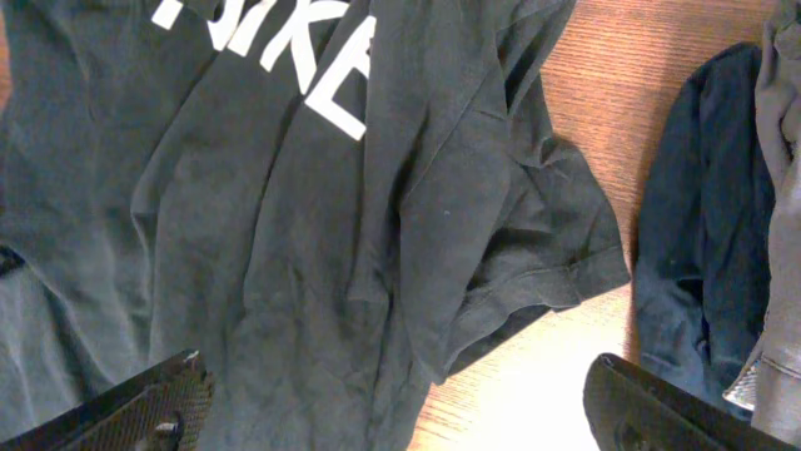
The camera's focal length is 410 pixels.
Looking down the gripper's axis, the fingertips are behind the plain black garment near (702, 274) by 12.5 cm.
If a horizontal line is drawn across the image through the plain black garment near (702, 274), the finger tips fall below it.
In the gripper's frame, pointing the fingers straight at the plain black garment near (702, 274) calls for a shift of 17.2 cm to the right and 4.9 cm down.
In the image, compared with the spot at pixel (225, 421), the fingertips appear higher.
